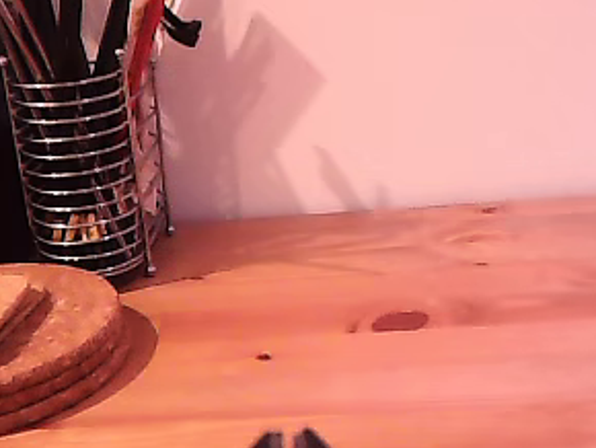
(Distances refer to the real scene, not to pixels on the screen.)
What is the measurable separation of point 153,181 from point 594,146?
1.122ft

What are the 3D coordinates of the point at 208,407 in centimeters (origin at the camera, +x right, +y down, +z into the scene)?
(-4.5, 9.3, 46.2)

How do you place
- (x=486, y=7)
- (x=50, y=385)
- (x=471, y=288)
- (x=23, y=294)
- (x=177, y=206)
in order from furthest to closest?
(x=177, y=206)
(x=486, y=7)
(x=471, y=288)
(x=23, y=294)
(x=50, y=385)

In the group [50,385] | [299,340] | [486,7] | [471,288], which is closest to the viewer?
[50,385]

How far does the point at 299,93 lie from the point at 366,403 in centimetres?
31.1

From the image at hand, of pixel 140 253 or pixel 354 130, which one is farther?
pixel 354 130

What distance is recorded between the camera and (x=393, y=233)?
0.696 metres

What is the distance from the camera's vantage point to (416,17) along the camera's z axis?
69.1cm

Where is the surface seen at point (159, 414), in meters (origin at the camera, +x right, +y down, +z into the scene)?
(-0.070, 0.096, 0.460)

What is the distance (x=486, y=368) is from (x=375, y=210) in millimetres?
267

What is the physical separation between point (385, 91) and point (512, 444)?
345 millimetres

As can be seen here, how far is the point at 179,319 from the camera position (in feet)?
1.875

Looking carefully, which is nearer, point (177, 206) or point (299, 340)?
point (299, 340)

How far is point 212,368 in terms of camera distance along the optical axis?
1.654 ft

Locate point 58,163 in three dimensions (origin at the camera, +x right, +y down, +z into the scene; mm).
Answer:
(-147, -37, 563)

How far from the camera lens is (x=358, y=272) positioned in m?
0.626

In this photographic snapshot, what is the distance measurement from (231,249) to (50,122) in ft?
0.621

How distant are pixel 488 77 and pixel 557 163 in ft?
0.298

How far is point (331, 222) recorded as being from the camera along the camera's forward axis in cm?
72.6

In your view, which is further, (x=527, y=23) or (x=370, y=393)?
(x=527, y=23)

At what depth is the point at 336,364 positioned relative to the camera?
50.4 centimetres

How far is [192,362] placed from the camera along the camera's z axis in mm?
511

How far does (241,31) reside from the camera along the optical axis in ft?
2.262
